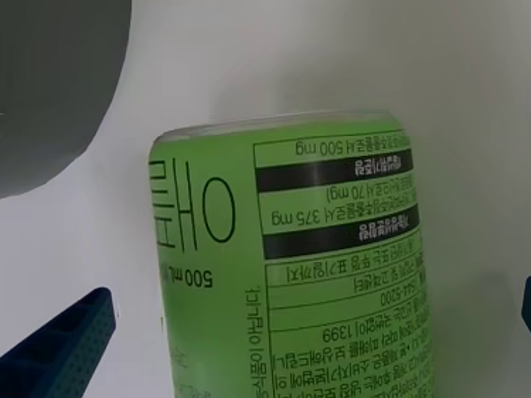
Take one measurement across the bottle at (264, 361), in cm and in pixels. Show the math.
Physical size ~ 5.8 cm
Opposite edges: (171, 372), (430, 344)
Size in the image = sqrt((430 - 171)**2 + (372 - 344)**2) = 261 px
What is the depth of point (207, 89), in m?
0.187
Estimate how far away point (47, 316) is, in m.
0.224
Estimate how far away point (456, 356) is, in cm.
15.5
